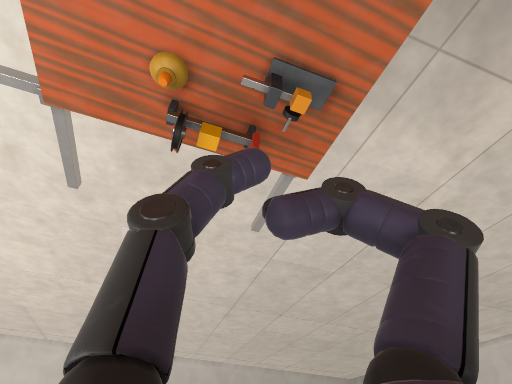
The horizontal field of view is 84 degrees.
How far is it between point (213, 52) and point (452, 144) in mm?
1640

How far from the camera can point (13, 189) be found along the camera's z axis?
86.13 inches

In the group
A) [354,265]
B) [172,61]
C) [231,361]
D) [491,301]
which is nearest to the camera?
[172,61]

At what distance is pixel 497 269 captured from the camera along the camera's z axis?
2.746 meters

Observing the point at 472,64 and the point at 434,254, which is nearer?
the point at 434,254

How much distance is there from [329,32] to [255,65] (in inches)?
6.82

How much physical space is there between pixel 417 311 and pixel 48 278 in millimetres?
4266

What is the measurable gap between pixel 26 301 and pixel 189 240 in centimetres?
525.1

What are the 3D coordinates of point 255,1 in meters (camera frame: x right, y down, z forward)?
(-0.001, -0.380, 0.569)

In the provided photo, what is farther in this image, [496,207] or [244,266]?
[244,266]

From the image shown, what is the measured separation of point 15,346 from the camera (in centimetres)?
527.7

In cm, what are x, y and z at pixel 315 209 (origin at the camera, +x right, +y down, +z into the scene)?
(2.0, 0.6, 9.7)

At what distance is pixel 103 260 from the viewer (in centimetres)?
297.9

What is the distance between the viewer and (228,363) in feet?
20.566

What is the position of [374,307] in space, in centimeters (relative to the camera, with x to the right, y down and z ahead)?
(148.5, 144.8, 357.6)

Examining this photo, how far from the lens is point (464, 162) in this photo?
5.871 feet

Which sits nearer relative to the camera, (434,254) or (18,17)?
(434,254)

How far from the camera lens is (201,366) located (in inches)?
238.70

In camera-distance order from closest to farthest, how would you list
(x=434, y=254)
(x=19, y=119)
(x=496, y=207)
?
(x=434, y=254)
(x=19, y=119)
(x=496, y=207)

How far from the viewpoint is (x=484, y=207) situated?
2094 mm

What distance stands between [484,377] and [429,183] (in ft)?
13.935

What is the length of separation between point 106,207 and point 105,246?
0.662 metres

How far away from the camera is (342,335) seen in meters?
4.464
